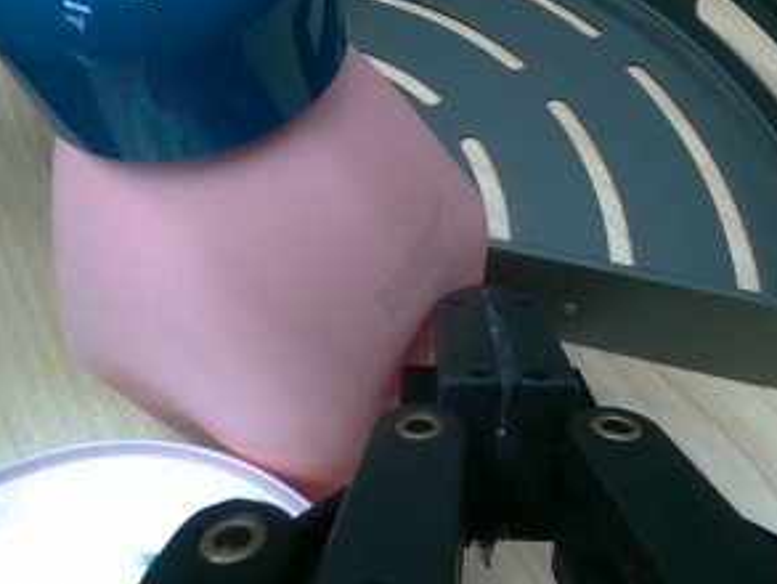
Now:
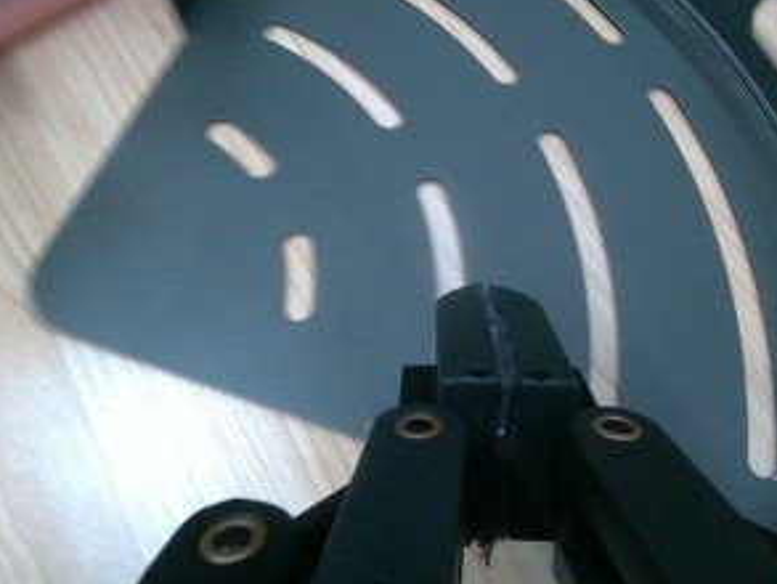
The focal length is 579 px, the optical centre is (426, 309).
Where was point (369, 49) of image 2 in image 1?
[407, 53]
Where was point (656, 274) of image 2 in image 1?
[649, 189]
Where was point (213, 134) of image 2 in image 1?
hidden
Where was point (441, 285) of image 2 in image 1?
[483, 207]
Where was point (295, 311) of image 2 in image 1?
hidden
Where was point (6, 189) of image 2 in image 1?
hidden
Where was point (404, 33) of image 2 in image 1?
[432, 41]
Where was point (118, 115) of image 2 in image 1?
hidden
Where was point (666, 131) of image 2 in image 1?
[644, 92]
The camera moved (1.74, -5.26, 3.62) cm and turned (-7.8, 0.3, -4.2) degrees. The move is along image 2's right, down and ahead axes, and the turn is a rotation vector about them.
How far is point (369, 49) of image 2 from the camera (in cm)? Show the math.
Same point in image 1: (407, 53)
Lens distortion: small
Without the rotation = (407, 53) rotated by (7.8, -0.3, 4.2) degrees = (426, -49)
Disparity in y = -49 − 49 = -98 px
Pixels from centre = -49 − 309 = -358 px
Depth = (focal length × move down − pixels from centre × move ahead) / disparity = (579 × (-5.26) − (-358) × 3.62) / (-98) = (-3045.54 − (-1295.96)) / (-98) = -1749.58 / (-98) = 17.9 cm
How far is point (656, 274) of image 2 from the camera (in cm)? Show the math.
Same point in image 1: (649, 189)
Lens distortion: small
Without the rotation = (649, 189) rotated by (7.8, -0.3, 4.2) degrees = (665, 122)
Disparity in y = 122 − 274 = -152 px
Pixels from centre = 122 − 309 = -187 px
Depth = (focal length × move down − pixels from centre × move ahead) / disparity = (579 × (-5.26) − (-187) × 3.62) / (-152) = (-3045.54 − (-676.94)) / (-152) = -2368.6 / (-152) = 15.6 cm
